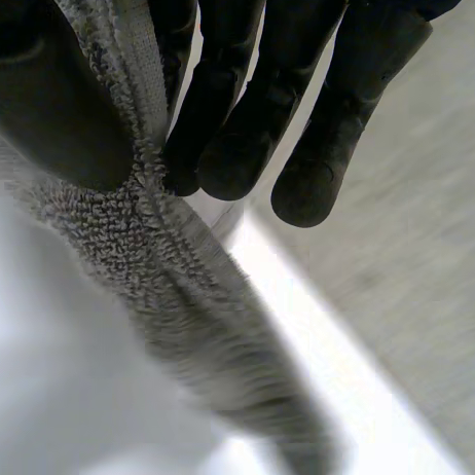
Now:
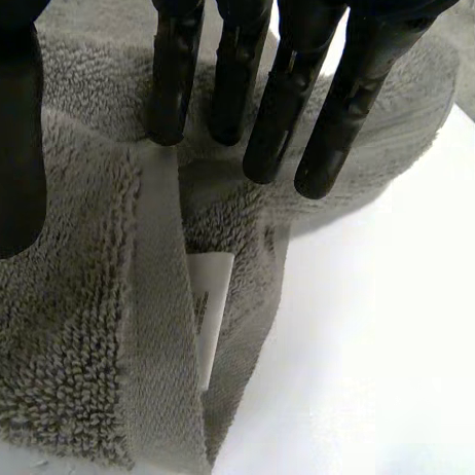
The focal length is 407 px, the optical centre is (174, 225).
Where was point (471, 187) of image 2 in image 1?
[378, 437]
